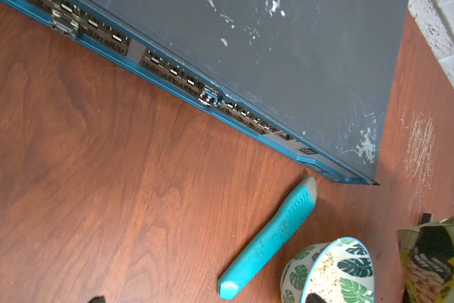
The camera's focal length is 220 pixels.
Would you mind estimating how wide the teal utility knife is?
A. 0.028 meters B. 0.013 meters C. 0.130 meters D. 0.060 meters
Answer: A
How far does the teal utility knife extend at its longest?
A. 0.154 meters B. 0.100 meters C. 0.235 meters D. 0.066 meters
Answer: A
